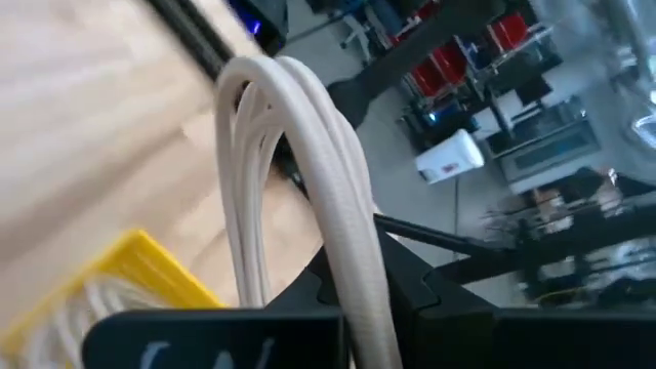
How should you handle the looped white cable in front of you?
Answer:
Grip it gently and keep the loops together.
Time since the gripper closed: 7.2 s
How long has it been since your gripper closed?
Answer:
It has been 7.2 seconds since the gripper closed.
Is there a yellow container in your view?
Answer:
Yes, at the lower left.
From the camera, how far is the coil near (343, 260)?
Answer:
~0.2 ft.
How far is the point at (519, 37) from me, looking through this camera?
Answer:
~11.8 ft.
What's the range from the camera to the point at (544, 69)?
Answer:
~12.9 ft.
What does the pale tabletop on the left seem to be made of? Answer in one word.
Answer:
Wood
